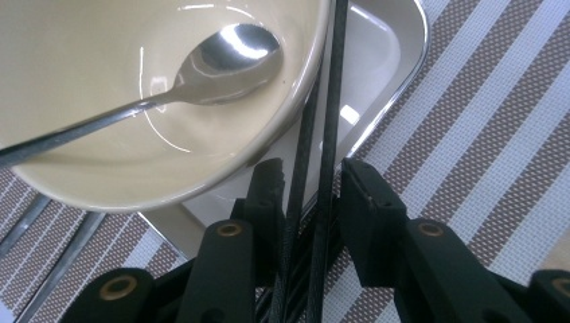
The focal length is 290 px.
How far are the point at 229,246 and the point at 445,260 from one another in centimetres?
4.5

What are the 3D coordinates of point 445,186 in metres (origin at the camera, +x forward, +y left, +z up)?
(0.130, -0.072, -0.011)

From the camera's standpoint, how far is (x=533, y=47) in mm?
130

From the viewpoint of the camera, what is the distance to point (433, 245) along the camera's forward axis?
0.206 feet

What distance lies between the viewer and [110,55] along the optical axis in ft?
0.446

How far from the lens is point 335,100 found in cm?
13.2

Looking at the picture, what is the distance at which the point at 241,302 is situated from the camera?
0.049 metres

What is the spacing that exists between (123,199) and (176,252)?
2.85 inches

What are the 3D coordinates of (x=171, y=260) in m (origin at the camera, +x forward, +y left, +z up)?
(0.149, 0.058, -0.050)

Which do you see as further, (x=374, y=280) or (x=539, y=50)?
(x=539, y=50)

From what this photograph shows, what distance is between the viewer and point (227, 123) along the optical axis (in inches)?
5.53

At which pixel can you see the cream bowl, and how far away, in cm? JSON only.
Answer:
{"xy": [88, 182], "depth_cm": 9.6}

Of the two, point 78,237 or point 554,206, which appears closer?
point 554,206

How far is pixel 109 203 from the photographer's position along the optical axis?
8.2 centimetres

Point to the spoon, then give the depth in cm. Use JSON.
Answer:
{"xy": [222, 57], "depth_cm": 12.1}

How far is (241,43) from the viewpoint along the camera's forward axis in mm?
124

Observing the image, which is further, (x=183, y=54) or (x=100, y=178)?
(x=183, y=54)

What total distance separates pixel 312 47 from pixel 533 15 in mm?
126

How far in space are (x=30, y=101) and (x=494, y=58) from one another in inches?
7.57
